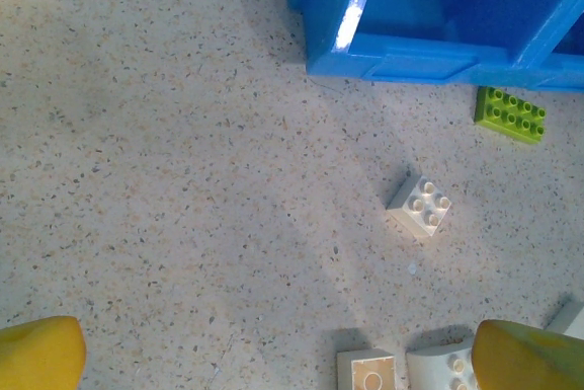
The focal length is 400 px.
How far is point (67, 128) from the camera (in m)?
0.230
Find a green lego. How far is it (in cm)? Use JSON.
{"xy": [501, 112], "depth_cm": 32.0}
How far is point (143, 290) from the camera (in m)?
0.231
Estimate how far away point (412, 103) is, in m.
0.310
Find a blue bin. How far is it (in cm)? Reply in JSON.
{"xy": [420, 18], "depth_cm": 31.8}
